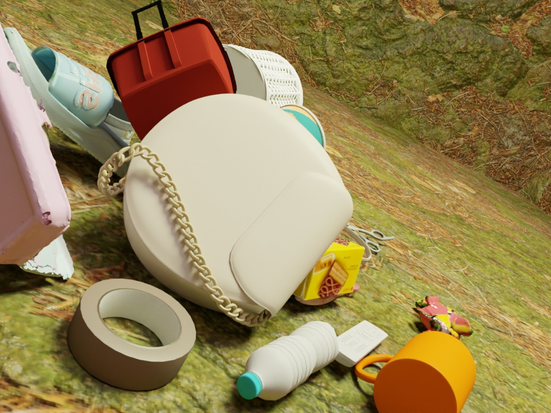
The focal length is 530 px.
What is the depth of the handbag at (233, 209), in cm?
52.8
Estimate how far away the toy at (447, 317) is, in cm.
73.4
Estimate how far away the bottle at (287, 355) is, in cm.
46.9
